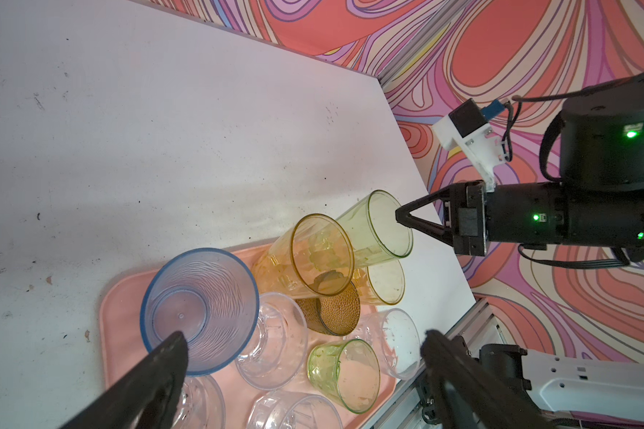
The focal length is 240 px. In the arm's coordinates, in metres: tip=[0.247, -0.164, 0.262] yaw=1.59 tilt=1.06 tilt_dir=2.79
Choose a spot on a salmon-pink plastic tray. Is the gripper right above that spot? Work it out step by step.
Salmon-pink plastic tray: pixel (120, 307)
Where the gripper would land: (184, 347)
Offset right in the image ≈ -0.071 m
Offset up in the image ≈ 0.036 m
Image right, in the arm's axes = (cos(yaw), sin(yaw)) = (cos(1.59), sin(1.59)) = (-0.019, 1.000)
Image up, in the arm's axes = (-sin(yaw), cos(yaw)) = (-1.000, -0.019)
Move = offset right × image right + offset up × image up = -0.071 × (-0.019, 1.000) + 0.036 × (-1.000, -0.019) = (-0.035, -0.072) m
New position = tip + move = (0.247, -0.164) + (-0.035, -0.072) = (0.212, -0.236) m
Distance to move = √((-0.035)² + (-0.072)²) = 0.080 m
Lined up (within 0.02 m)? 0.080 ≥ 0.02, so no
